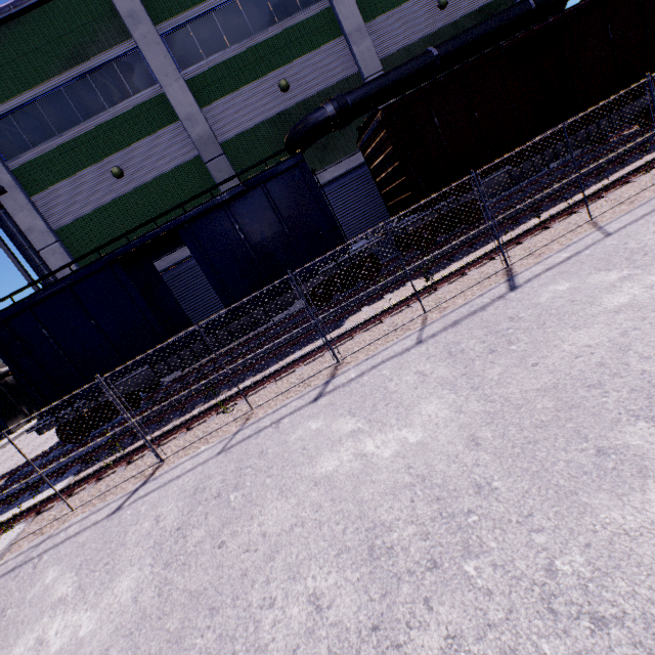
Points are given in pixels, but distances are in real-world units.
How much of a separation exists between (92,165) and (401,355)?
51.0 feet

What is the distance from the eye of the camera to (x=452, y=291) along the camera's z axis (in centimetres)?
724

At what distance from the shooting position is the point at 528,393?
13.0 ft

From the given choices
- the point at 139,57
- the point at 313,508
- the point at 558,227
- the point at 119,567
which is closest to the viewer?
the point at 313,508

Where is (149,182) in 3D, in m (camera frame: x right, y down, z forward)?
(-7.72, -6.29, 14.23)

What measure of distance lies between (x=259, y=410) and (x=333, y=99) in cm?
1287

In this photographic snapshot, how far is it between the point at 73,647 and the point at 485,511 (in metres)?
5.00

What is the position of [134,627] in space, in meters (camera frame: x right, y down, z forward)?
(-2.17, 3.38, 3.69)

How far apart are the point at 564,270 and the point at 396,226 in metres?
6.24

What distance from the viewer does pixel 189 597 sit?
145 inches

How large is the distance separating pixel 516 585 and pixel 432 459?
1.47 meters

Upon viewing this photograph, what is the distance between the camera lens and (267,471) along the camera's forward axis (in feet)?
15.8

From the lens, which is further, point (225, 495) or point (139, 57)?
point (139, 57)

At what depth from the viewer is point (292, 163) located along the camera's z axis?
10141mm

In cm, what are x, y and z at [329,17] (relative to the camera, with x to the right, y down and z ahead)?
(7, -1332, 1409)

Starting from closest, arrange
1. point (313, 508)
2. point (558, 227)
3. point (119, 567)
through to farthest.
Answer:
point (313, 508) → point (119, 567) → point (558, 227)

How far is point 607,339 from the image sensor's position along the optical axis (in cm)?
412

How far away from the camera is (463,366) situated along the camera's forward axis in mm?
5102

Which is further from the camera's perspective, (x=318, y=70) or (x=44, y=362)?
(x=318, y=70)

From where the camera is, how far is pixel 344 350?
7.25 meters

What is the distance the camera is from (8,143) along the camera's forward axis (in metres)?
13.3

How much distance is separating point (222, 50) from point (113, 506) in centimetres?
1689

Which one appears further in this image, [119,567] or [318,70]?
[318,70]
